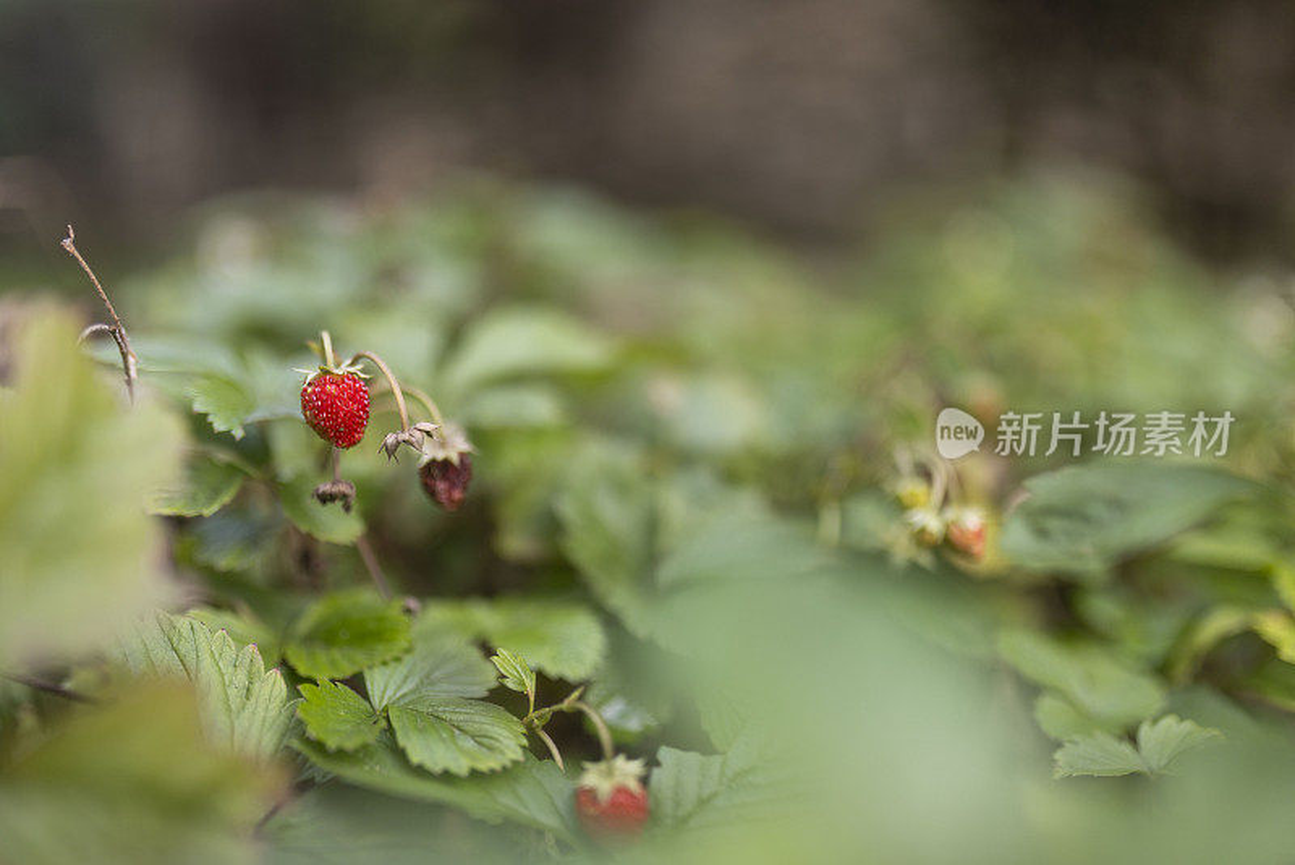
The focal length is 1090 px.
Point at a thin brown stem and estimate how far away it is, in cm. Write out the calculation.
Pixel: (112, 313)
Edges: (68, 225), (133, 400)
Size in pixels = √((133 − 68)² + (400 − 225)²) = 187 px
Real size ≈ 3.1 cm
Depth = focal length × real size / size in pixels = 1090 × 3.1 / 187 = 18.1 cm
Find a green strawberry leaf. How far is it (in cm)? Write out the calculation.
Pixel: (468, 794)
Edges: (293, 745), (572, 807)
Size in pixels = √((572 − 293)² + (807 − 745)²) = 286 px
Real size ≈ 4.3 cm
Depth = focal length × real size / size in pixels = 1090 × 4.3 / 286 = 16.4 cm
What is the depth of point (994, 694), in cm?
21.4
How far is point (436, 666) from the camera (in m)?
0.181
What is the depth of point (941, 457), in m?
0.235
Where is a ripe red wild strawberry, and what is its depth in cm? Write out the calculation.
Pixel: (612, 799)
Edges: (611, 838), (615, 755)
Size in pixels = √((615 − 611)² + (838 − 755)²) = 83 px
Real size ≈ 1.3 cm
Depth = focal length × real size / size in pixels = 1090 × 1.3 / 83 = 17.1 cm
